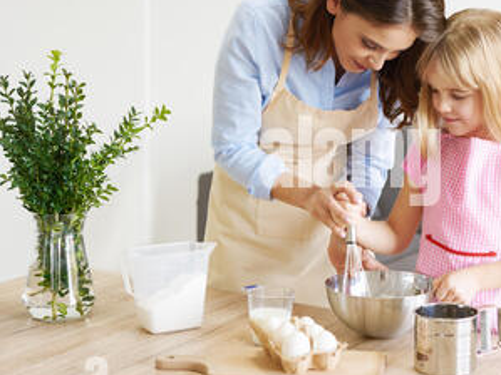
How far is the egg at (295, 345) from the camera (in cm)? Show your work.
Opposite edges: (281, 345), (310, 345)
True size ≈ 4.0 cm
Size in pixels = 310 - 281 = 29 px
Focal length ≈ 840 px
Depth = focal length · true size / size in pixels = 840 · 4.0 / 29 = 115.9 cm
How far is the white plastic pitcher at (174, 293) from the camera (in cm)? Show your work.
Opposite edges: (168, 242), (168, 333)
True size ≈ 14.9 cm
Size in pixels = 333 - 242 = 91 px
Depth = focal length · true size / size in pixels = 840 · 14.9 / 91 = 137.5 cm
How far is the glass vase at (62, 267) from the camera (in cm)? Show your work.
Opposite edges: (58, 214), (58, 320)
True size ≈ 17.6 cm
Size in pixels = 320 - 214 = 106 px
Depth = focal length · true size / size in pixels = 840 · 17.6 / 106 = 139.5 cm
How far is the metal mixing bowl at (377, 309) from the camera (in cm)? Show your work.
Opposite edges: (326, 299), (429, 299)
True size ≈ 15.6 cm
Size in pixels = 429 - 326 = 103 px
Depth = focal length · true size / size in pixels = 840 · 15.6 / 103 = 127.2 cm
